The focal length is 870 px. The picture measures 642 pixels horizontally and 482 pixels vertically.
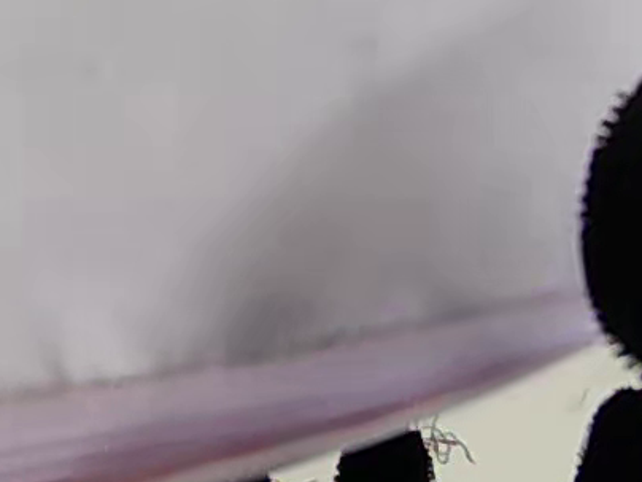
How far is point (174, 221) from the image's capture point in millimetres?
171

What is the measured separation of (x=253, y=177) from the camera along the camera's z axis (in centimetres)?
16.7

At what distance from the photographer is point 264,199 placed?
16.9cm

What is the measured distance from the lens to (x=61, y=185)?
168 millimetres

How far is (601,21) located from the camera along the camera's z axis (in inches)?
5.91

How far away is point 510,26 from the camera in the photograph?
15.0 centimetres

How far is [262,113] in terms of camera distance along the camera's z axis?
160 millimetres
